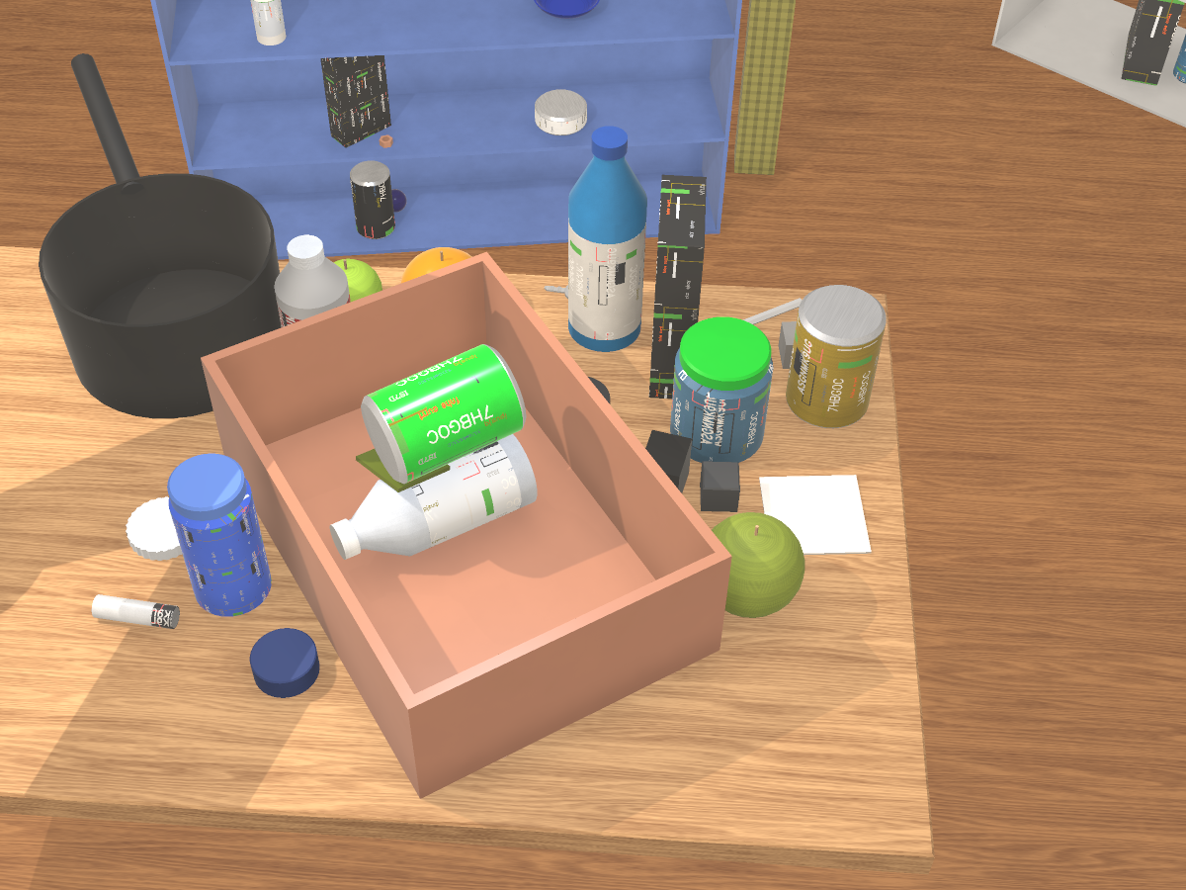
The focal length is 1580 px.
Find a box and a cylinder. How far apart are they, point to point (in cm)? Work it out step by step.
Box: at (676, 274), depth: about 129.9 cm
Cylinder: at (285, 663), depth: about 119.4 cm
Offset across the image: about 42.9 cm
Depth offset = 129.9 - 119.4 = 10.5 cm
Distance = sqrt(offset across the image^2 + depth offset^2) = sqrt(42.9^2 + 10.5^2) = 44.2 cm
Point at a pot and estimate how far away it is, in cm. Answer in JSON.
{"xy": [155, 276], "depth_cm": 150.4}
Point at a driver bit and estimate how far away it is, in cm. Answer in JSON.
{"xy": [774, 311], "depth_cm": 147.9}
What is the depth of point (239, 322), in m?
1.346
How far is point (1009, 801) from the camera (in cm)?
199.8
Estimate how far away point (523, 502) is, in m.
1.292
